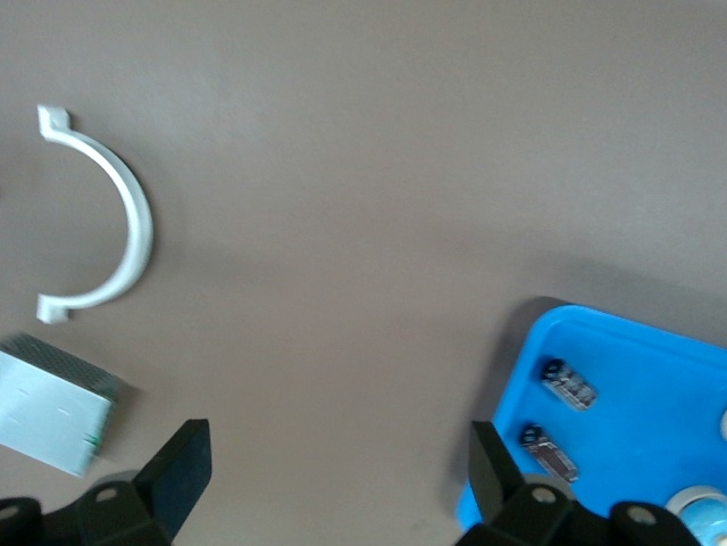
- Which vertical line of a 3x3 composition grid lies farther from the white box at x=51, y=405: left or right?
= right
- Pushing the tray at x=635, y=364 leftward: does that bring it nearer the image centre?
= yes
